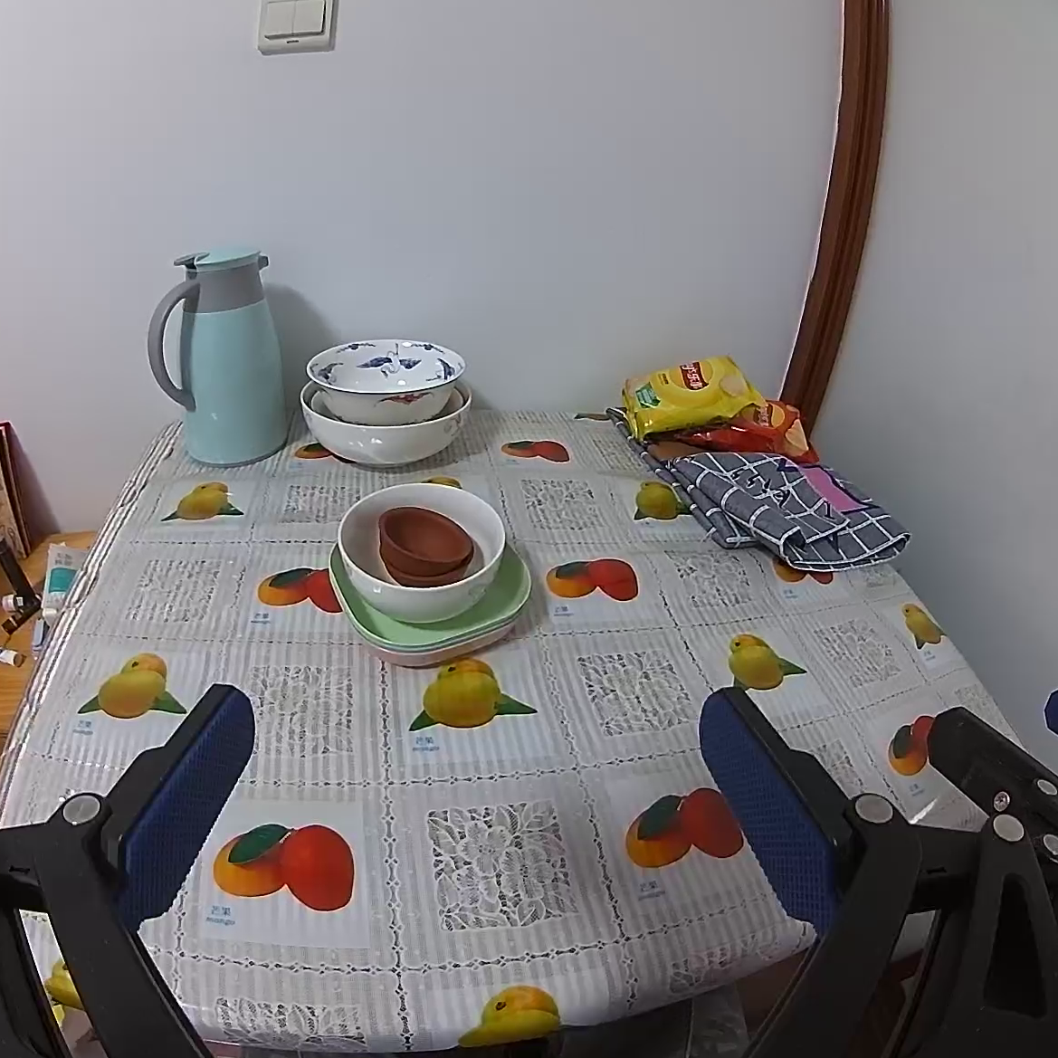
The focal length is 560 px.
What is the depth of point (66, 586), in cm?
58.1
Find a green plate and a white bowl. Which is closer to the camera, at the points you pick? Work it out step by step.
Green plate: at (509, 590), depth ≈ 41.7 cm
White bowl: at (418, 606), depth ≈ 37.1 cm
Compare the depths: 37.1 < 41.7
Answer: white bowl
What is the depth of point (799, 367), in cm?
79.4
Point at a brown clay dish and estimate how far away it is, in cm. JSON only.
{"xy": [423, 545], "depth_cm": 42.7}
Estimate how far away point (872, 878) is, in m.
0.052
